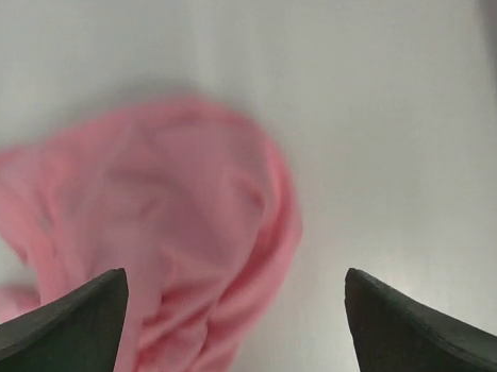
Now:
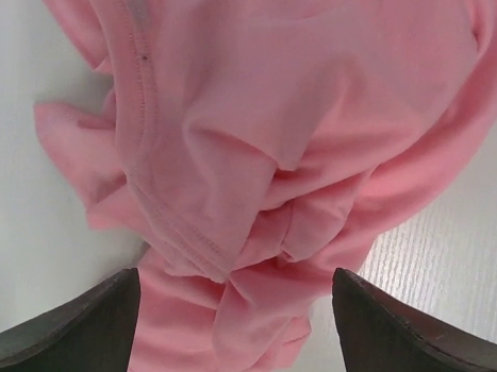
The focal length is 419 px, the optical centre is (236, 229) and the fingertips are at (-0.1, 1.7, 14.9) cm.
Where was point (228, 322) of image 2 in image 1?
out of view
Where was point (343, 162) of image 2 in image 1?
[188, 303]
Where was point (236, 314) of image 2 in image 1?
out of view
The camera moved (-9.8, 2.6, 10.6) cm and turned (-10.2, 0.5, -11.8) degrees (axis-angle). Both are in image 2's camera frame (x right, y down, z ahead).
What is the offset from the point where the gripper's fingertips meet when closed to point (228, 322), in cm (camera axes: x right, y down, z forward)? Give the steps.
In image 1: out of view, so can't triangulate
Depth by eye ≈ 22.4 cm
Right of the camera = (x - centre x) × depth / focal length = (228 - 236) × 22.4 / 419 = -0.4 cm
Down from the camera = (y - centre y) × depth / focal length = (322 - 229) × 22.4 / 419 = 5.0 cm
From the fingertips = (right, down, depth) - fingertips = (-0.4, 5.0, 22.4) - (-0.1, 1.7, 14.9) = (-0.3, 3.3, 7.5) cm
Is that point where the fingertips would close? no
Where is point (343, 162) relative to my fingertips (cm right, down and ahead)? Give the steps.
In image 1: (188, 303)
Lens distortion: small
Corrected for the turn = (188, 303) rotated by (10.2, -0.5, 11.8) degrees = (179, 217)
Disparity in x = 179 - 343 = -164 px
Pixels from centre = 179 - 236 = -57 px
Depth = (focal length × move right - pixels from centre × move ahead) / disparity = (419 × (-9.8) - (-57) × 10.6) / (-164) = (-4106.2 - (-604.2)) / (-164) = -3502 / (-164) = 21.4 cm
Right of the camera = (x - centre x) × depth / focal length = (343 - 236) × 21.4 / 419 = 5.5 cm
Down from the camera = (y - centre y) × depth / focal length = (162 - 229) × 21.4 / 419 = -3.4 cm
From the fingertips = (right, down, depth) - fingertips = (5.5, -3.4, 21.4) - (-0.1, 1.7, 14.9) = (5.6, -5.1, 6.5) cm
Is that point where the fingertips would close? no
